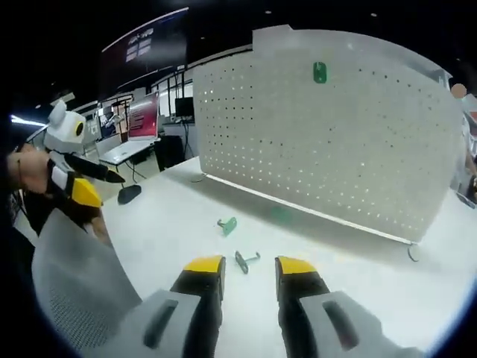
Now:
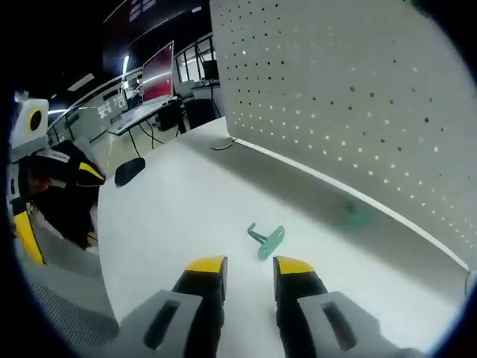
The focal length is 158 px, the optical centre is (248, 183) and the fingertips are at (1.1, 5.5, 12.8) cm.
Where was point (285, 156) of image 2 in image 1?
[247, 188]
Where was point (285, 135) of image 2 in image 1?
[248, 172]
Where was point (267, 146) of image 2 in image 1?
[232, 180]
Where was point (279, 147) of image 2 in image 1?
[240, 179]
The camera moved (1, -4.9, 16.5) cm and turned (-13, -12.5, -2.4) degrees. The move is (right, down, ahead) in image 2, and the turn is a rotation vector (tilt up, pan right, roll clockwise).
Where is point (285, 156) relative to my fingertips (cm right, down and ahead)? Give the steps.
Same point in image 1: (247, 188)
Lens distortion: small
Corrected for the turn = (247, 188) rotated by (13, 12.5, 2.4) degrees = (283, 152)
Shift in y = 152 - 156 = -4 px, too small to triangulate
Depth ≈ 28.3 cm
Right of the camera ≈ 6.8 cm
Down from the camera ≈ -4.9 cm
Offset = (right, down, depth) - fingertips = (6.8, -4.9, 28.3) - (1.1, 5.5, 12.8) = (5.7, -10.4, 15.5) cm
Would the fingertips close on that exact spot? no
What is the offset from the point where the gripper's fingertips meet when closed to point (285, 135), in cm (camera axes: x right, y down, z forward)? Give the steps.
Same point in image 1: (248, 172)
Lens distortion: small
Corrected for the turn = (248, 172) rotated by (13, 12.5, 2.4) degrees = (285, 135)
Shift in x = 285 - 285 = 0 px, too small to triangulate
Depth ≈ 25.5 cm
Right of the camera ≈ 6.3 cm
Down from the camera ≈ -8.2 cm
Offset = (right, down, depth) - fingertips = (6.3, -8.2, 25.5) - (1.1, 5.5, 12.8) = (5.2, -13.7, 12.7) cm
Would the fingertips close on that exact spot? no
